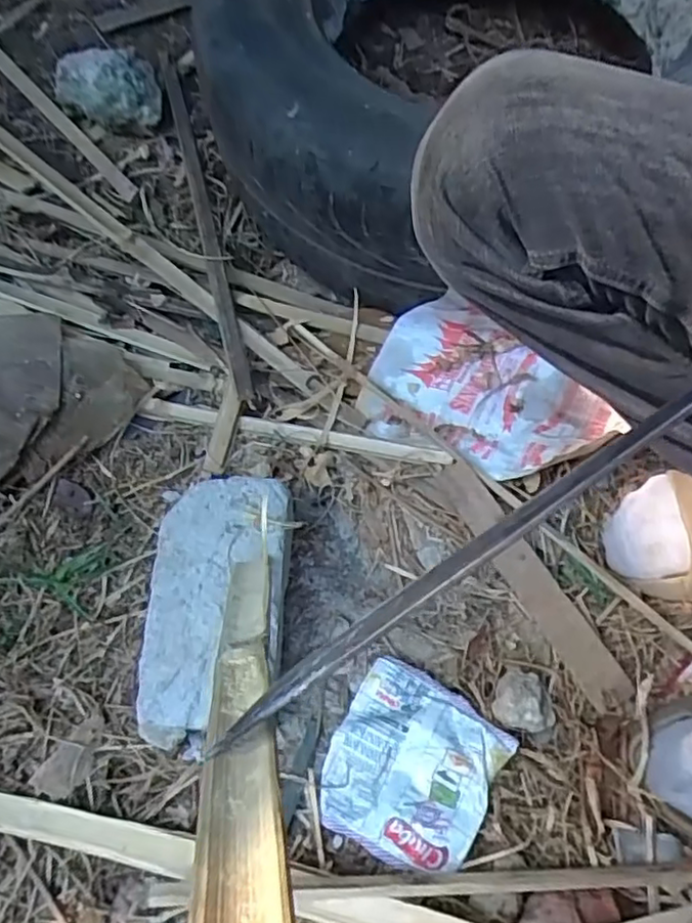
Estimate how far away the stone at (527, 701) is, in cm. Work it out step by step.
Edge pixels: (517, 667), (517, 731)
True size ≈ 5.0 cm
Size in pixels = 731 − 667 = 64 px
Focal length ≈ 660 px
Depth = focal length × true size / size in pixels = 660 × 5.0 / 64 = 51.6 cm
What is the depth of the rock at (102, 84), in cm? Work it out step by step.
Edge pixels: (54, 91), (161, 92)
True size ≈ 12.5 cm
Size in pixels = √((161 − 54)² + (92 − 91)²) = 107 px
Depth = focal length × true size / size in pixels = 660 × 12.5 / 107 = 77.1 cm
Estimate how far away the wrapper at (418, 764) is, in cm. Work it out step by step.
Edge pixels: (452, 691), (370, 854)
True size ≈ 13.9 cm
Size in pixels = √((452 − 370)² + (854 − 691)²) = 182 px
Depth = focal length × true size / size in pixels = 660 × 13.9 / 182 = 50.4 cm
